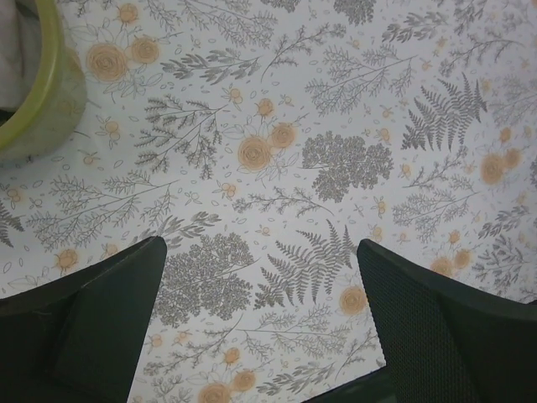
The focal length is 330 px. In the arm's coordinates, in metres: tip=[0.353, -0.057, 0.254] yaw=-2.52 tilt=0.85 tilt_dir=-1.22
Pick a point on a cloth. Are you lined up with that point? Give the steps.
Cloth: pixel (19, 24)
Where the gripper would land, going straight down: (201, 206)
Error right in the picture ≈ -0.148 m
Error up in the picture ≈ 0.151 m
Picture right, in the arm's axes = (cos(yaw), sin(yaw)) = (cos(-2.52), sin(-2.52)) = (-0.813, -0.582)
Picture up, in the arm's axes = (-sin(yaw), cos(yaw)) = (0.582, -0.813)
Move = error right × picture right + error up × picture up = -0.148 × (-0.813, -0.582) + 0.151 × (0.582, -0.813) = (0.208, -0.037) m
New position = tip + move = (0.353, -0.057) + (0.208, -0.037) = (0.561, -0.094) m
Distance to move = √(0.208² + (-0.037)²) = 0.211 m
Lined up (within 0.02 m)? 0.211 ≥ 0.02, so no
